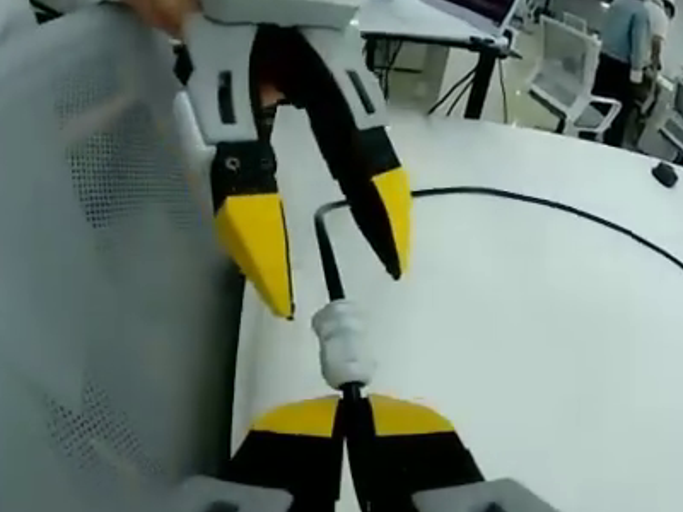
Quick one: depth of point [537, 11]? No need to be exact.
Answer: About 4.46 m
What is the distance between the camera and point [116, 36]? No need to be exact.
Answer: About 0.18 m
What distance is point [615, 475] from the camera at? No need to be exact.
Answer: About 0.18 m
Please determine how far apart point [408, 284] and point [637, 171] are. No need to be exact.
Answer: About 0.62 m
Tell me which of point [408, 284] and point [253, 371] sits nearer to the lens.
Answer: Point [253, 371]
